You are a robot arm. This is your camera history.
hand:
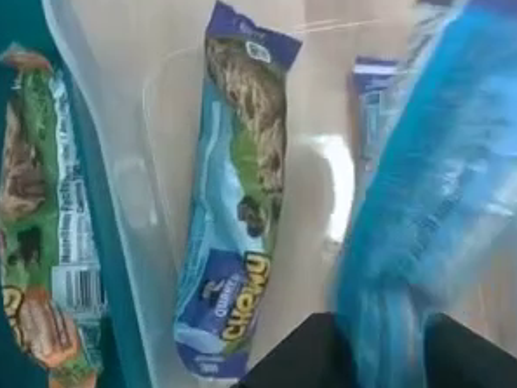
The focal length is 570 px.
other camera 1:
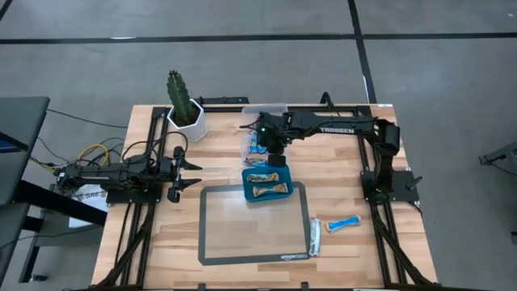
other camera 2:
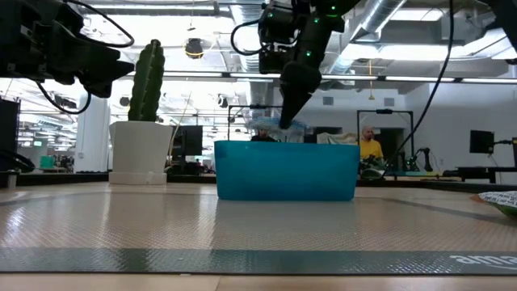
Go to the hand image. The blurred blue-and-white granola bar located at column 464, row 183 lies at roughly 3.8 in from the camera.
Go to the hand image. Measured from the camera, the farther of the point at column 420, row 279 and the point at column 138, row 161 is the point at column 138, row 161.
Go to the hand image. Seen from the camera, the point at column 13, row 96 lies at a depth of 8.0 in.
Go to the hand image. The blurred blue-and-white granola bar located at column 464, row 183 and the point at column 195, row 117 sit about 5.7 in from each other.
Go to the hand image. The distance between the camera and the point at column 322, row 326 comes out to 3.8 in.
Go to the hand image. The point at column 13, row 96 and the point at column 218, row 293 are 3.8 in apart.
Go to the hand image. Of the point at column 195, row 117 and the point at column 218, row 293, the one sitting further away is the point at column 195, row 117.
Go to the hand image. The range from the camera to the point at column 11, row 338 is 8.6 in.
